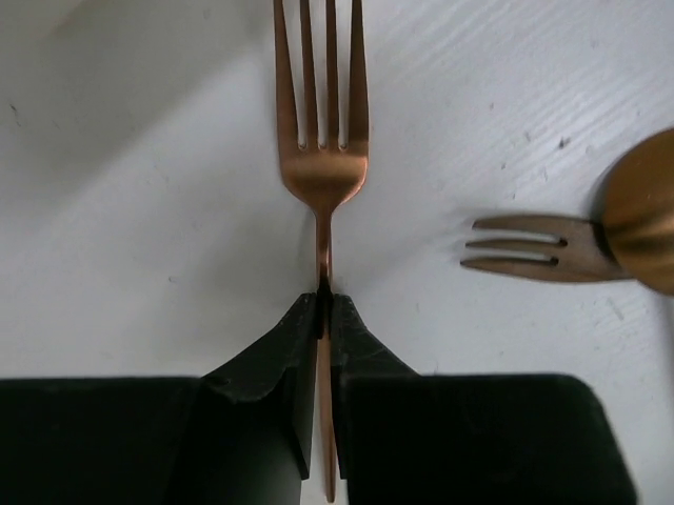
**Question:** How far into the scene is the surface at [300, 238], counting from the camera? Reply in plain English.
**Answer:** The surface at [300, 238] lies at roughly 13.7 cm from the camera.

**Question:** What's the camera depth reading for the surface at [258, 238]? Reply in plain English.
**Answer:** From where the picture was taken, the surface at [258, 238] is about 13.7 cm away.

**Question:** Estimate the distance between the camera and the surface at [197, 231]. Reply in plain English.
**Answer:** The distance from the camera to the surface at [197, 231] is 13.6 cm.

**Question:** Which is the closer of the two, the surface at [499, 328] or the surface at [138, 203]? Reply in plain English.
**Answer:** Of the surface at [499, 328] and the surface at [138, 203], the camera is closer to the surface at [138, 203].

